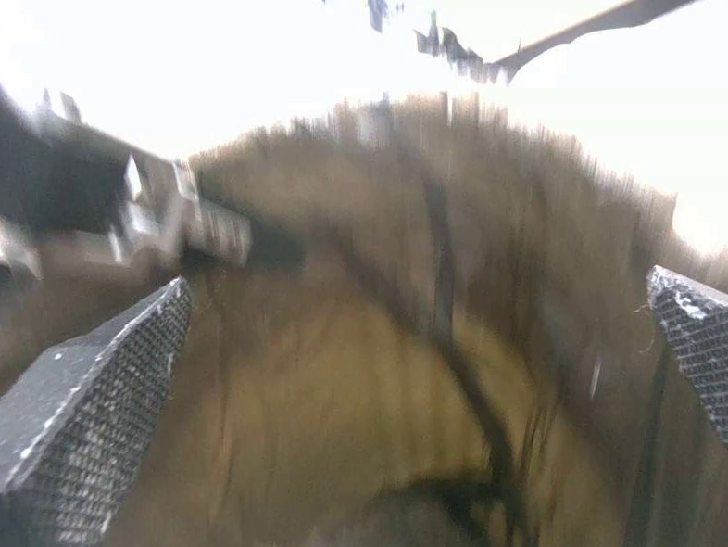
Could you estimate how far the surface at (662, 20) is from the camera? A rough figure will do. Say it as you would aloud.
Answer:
Eighteen inches.
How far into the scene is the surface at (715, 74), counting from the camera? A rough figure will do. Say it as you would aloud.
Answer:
Fourteen inches.
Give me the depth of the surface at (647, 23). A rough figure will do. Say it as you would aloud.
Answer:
Eighteen inches.
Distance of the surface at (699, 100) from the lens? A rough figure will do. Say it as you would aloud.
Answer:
Fourteen inches.
